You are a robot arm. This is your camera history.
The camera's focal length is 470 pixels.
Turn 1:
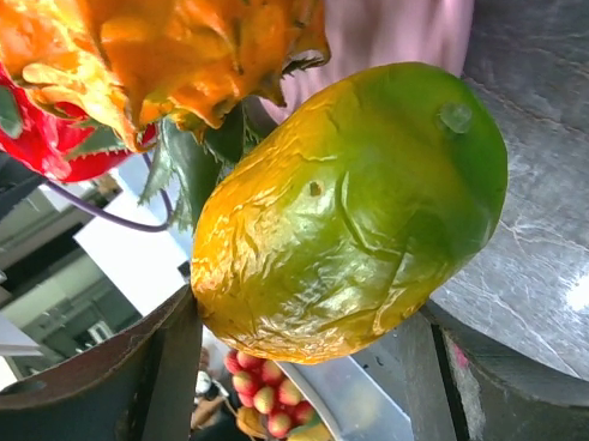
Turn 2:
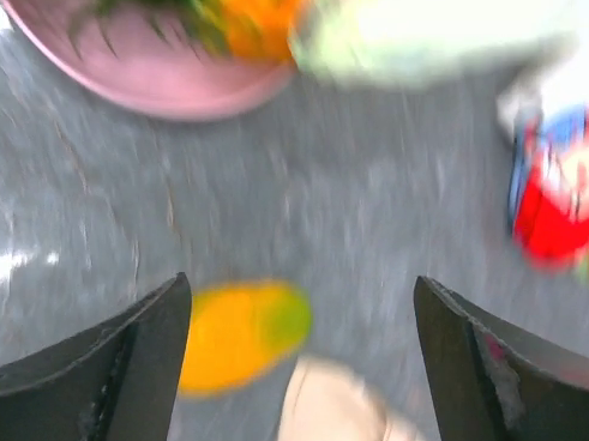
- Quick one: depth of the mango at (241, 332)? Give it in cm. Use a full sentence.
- The distance between the lens and the mango at (241, 332) is 28.0 centimeters.
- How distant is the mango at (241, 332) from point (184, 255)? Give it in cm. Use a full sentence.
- The real-world distance between point (184, 255) and the mango at (241, 332) is approximately 7.2 centimeters.
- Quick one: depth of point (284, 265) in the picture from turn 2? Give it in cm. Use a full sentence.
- Point (284, 265) in the picture from turn 2 lies at roughly 35.0 centimeters from the camera.
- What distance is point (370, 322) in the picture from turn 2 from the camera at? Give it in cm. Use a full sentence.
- The estimated depth of point (370, 322) in the picture from turn 2 from the camera is 38.7 centimeters.
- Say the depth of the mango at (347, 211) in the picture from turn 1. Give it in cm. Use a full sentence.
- The camera depth at the mango at (347, 211) in the picture from turn 1 is 9.0 centimeters.
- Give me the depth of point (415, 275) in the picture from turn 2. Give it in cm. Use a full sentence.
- Relative to the camera, point (415, 275) in the picture from turn 2 sits at a depth of 40.3 centimeters.
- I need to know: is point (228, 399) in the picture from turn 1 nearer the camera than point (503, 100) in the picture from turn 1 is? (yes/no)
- No.
